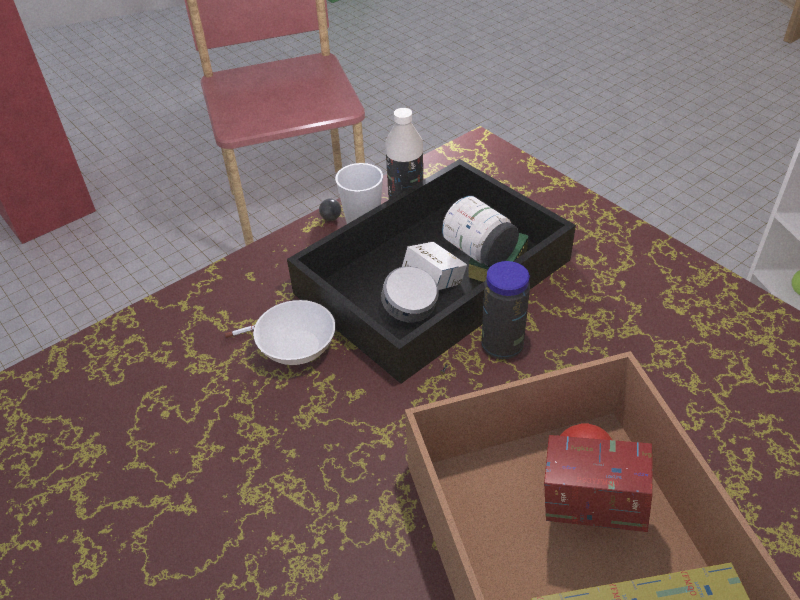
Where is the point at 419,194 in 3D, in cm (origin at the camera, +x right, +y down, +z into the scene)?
(3.3, -18.1, 134.3)

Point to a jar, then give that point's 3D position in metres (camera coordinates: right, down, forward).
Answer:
(480,231), at (0.122, -0.104, 1.190)

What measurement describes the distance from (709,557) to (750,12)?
3432 millimetres

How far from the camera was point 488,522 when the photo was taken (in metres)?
0.963

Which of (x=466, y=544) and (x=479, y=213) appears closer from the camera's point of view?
(x=466, y=544)

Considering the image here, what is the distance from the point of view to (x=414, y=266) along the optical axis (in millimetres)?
1246

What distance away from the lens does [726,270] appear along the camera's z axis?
4.167ft

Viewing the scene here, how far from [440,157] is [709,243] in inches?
52.91

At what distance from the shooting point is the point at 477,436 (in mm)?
1015

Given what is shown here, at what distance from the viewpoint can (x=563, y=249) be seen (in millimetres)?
1263

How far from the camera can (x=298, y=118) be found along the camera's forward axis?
226.9 centimetres

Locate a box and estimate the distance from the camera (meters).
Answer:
(436,263), 1.222 meters

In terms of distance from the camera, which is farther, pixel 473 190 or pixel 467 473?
pixel 473 190

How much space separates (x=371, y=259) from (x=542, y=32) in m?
2.631

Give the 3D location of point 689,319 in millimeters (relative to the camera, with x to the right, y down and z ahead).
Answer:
(442, 30, 1196)

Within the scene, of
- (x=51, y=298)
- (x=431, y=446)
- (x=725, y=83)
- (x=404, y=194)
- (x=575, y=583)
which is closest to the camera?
(x=575, y=583)

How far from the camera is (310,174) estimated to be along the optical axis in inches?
112.45

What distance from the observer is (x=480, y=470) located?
101.6 centimetres

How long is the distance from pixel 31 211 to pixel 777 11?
3.319 m
